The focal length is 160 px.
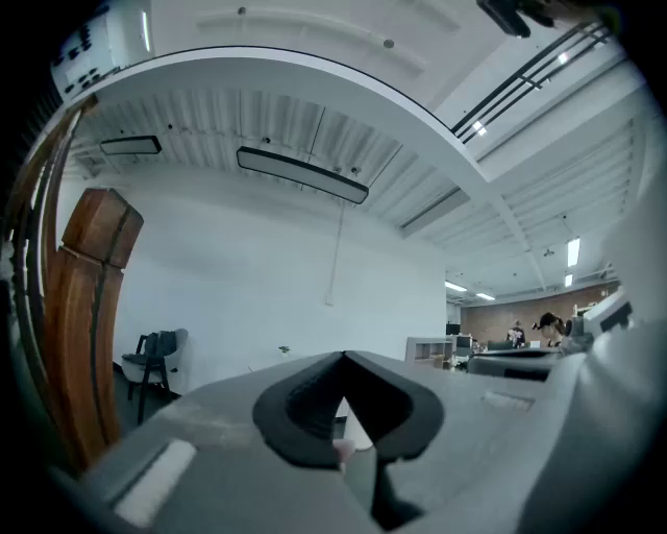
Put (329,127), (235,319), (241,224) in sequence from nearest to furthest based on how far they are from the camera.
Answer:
(329,127) < (235,319) < (241,224)

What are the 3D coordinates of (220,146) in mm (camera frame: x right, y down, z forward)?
(-1217, -1284, 1158)

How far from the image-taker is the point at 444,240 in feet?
7.38

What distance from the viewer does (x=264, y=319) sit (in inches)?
51.23

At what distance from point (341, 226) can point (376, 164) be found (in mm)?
791

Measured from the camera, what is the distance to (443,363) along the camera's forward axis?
1818 mm

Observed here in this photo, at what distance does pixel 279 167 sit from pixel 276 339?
57.91 inches

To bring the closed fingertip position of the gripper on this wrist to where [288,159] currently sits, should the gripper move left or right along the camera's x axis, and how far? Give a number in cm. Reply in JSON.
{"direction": "left", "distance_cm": 38.8}

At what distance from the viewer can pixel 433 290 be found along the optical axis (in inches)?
84.06

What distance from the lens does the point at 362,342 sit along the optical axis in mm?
1563

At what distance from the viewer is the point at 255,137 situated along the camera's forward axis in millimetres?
1105

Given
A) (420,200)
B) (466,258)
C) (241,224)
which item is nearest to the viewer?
(241,224)

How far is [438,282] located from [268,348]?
97.44 inches

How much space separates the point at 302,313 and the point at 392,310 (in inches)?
41.51

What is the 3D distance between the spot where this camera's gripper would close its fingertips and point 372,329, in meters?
1.69

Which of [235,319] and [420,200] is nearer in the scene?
[235,319]

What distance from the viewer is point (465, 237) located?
80.02 inches

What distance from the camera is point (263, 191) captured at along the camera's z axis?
5.224ft

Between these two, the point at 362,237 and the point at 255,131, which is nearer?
the point at 255,131

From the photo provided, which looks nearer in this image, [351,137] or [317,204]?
[351,137]

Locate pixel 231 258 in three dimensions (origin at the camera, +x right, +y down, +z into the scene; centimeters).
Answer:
(-99.7, -10.5, 132.3)

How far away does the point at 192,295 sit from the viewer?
3.650ft

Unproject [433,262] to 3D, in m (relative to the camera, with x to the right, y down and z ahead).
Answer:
(1.541, -0.111, 2.287)

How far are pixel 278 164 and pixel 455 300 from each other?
6.59 meters

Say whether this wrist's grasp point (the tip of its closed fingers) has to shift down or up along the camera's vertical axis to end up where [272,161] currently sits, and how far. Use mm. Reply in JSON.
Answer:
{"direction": "up", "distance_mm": 894}

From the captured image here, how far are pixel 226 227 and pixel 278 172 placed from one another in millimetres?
773

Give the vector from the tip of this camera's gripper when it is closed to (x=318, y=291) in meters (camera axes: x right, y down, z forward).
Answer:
(-0.193, 0.170, 1.432)
